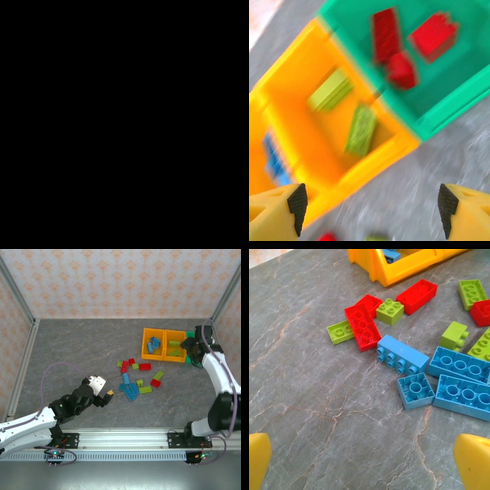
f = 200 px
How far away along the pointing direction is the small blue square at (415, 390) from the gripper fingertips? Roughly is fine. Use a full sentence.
The along-axis distance from the fingertips to the small blue square at (415, 390) works out to 13cm.
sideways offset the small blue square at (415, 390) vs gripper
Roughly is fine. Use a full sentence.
Measured left/right from the fingertips, the small blue square at (415, 390) sits 6cm to the right.
